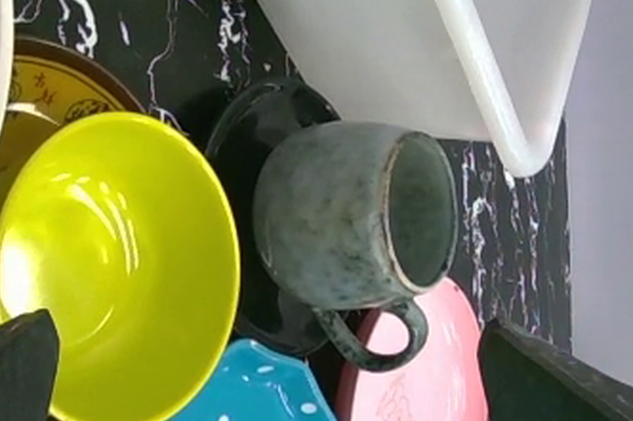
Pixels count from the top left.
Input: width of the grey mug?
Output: 0.103 m
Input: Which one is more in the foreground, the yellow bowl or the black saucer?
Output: the yellow bowl
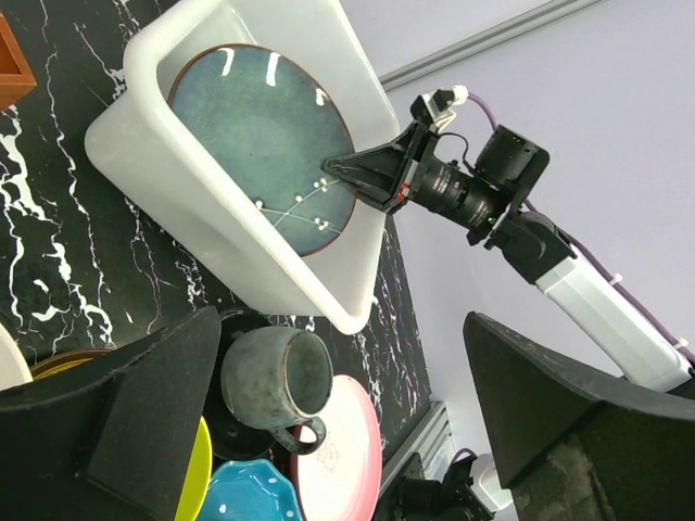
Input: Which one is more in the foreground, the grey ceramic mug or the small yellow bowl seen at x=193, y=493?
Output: the small yellow bowl
